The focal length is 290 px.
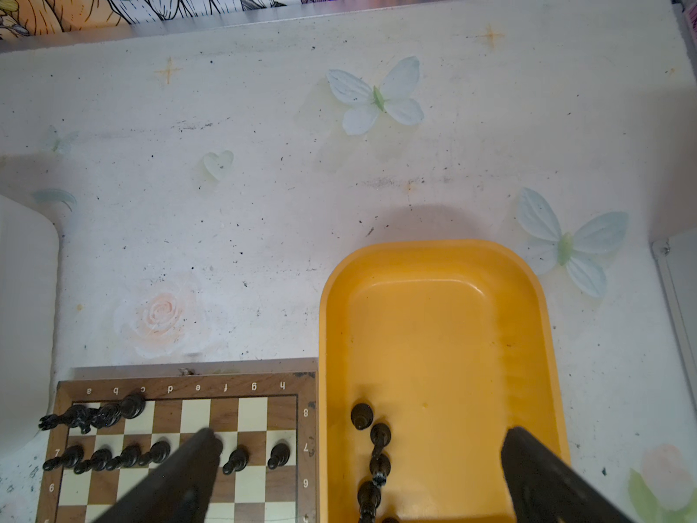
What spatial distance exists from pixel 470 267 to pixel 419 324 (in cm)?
6.6

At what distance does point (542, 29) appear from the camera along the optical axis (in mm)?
332

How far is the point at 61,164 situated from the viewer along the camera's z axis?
351mm

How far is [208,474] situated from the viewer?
0.280 ft

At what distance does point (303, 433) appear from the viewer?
0.800ft

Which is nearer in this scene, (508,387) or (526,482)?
(526,482)

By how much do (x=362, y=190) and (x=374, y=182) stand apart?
0.049ft

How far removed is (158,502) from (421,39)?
0.42 metres

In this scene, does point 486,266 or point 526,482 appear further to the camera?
point 486,266

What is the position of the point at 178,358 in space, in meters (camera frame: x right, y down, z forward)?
(-0.162, 0.087, 0.285)

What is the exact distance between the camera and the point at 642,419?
0.766 ft

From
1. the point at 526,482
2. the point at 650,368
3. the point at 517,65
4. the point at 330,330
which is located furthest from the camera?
the point at 517,65

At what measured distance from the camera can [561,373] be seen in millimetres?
248

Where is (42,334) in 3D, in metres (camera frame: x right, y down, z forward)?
(-0.287, 0.064, 0.284)

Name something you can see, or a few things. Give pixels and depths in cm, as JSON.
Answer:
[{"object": "yellow tray", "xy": [438, 326], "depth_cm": 26.3}]

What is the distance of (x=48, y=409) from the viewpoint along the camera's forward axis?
0.921ft

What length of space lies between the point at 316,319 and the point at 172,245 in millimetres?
170

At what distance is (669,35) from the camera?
31.6 cm
